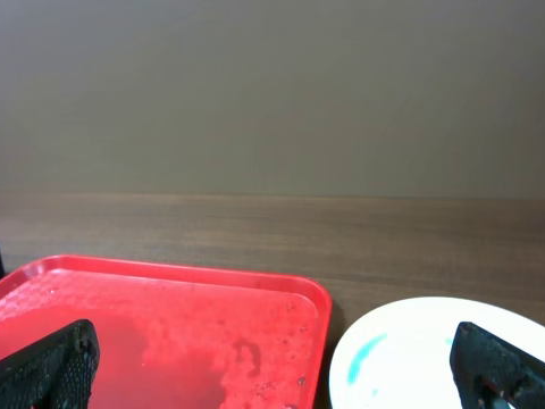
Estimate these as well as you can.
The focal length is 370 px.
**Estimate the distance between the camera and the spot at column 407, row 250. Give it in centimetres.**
46.4 centimetres

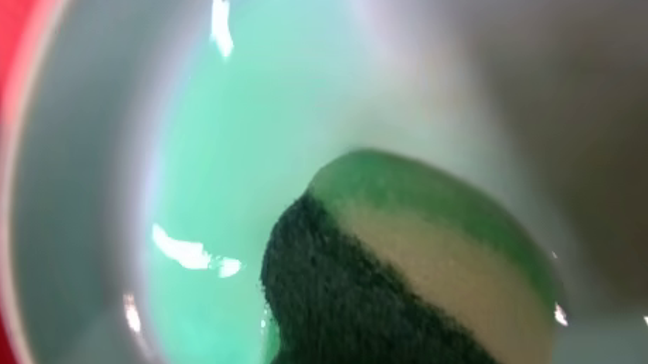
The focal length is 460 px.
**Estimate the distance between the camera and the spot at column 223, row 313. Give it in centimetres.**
9.2 centimetres

